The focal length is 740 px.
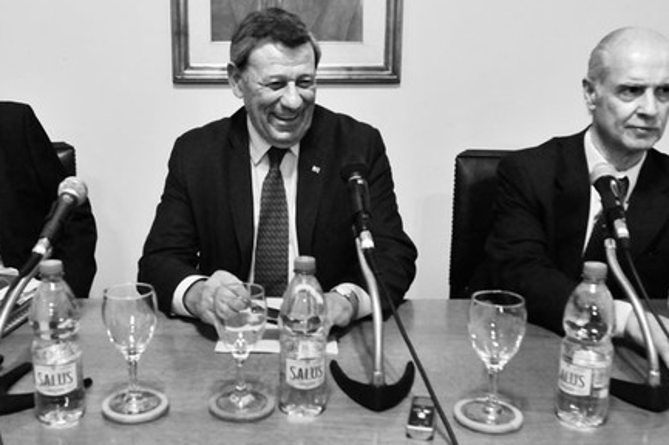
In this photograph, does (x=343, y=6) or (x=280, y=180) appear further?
(x=343, y=6)

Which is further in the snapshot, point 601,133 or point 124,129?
point 124,129

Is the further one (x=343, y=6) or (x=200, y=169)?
(x=343, y=6)

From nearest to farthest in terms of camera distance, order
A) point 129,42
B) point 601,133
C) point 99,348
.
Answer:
point 99,348, point 601,133, point 129,42

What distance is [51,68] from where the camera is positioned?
249cm

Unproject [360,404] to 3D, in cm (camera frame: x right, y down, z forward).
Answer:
(4, 26, 105)

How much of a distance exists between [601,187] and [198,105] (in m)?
1.71

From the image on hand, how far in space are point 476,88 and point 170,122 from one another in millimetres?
1074

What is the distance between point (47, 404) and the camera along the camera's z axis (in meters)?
0.97

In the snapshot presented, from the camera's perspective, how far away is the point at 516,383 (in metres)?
1.13

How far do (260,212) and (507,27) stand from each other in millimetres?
1328

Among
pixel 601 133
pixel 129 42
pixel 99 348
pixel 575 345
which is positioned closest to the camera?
pixel 575 345

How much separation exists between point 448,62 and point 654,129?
108 centimetres

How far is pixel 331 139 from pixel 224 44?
3.02 feet

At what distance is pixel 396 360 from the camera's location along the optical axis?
1216 mm

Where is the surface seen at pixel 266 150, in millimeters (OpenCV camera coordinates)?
(-162, -169, 1734)

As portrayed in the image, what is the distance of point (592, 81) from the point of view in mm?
1670

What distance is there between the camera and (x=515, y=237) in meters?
1.63

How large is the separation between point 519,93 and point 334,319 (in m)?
1.62

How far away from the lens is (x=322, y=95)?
102 inches

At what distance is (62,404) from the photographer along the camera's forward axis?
0.97 m

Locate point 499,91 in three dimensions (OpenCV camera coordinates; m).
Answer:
(0.57, -0.45, 2.64)

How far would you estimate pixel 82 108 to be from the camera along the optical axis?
2531mm
